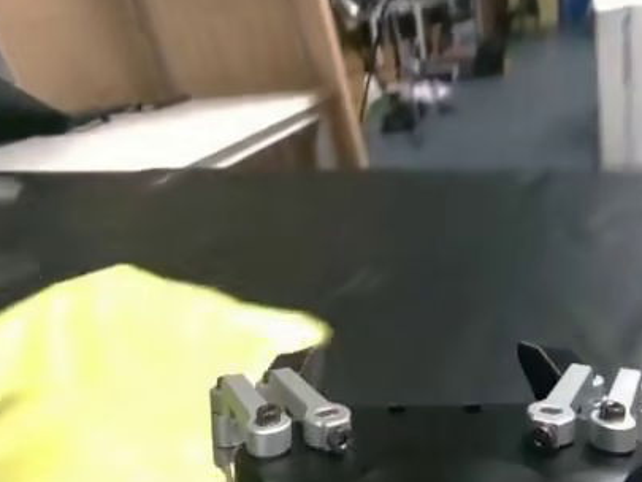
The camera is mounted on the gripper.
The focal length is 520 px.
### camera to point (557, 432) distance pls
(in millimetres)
~132 millimetres

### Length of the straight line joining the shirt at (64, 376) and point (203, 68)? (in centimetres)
~158.9 centimetres

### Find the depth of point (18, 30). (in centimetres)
~204.6 centimetres

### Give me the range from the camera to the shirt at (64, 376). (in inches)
~13.7 inches

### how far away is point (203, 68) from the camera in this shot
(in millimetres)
~1780 millimetres

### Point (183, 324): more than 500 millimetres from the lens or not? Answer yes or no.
no

